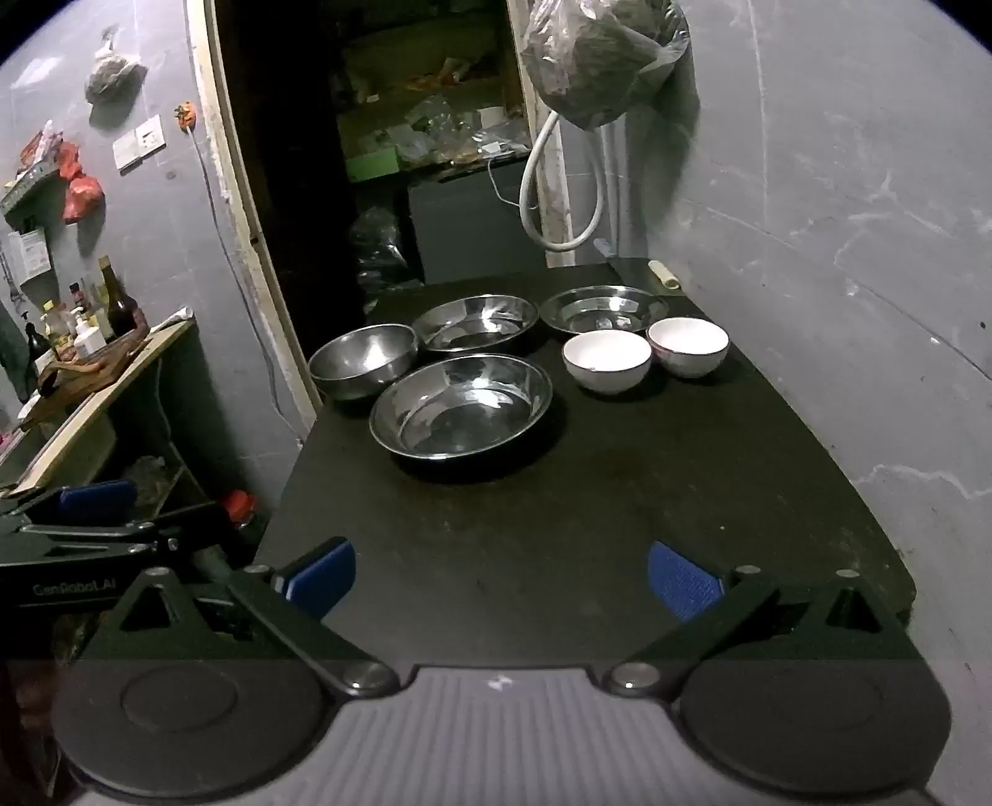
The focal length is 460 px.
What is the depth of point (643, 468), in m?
0.35
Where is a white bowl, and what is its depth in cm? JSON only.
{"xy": [590, 351], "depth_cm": 46.2}
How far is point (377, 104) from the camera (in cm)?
173.7
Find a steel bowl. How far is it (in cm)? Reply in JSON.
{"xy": [459, 407], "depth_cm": 43.8}
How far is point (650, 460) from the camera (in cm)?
35.4
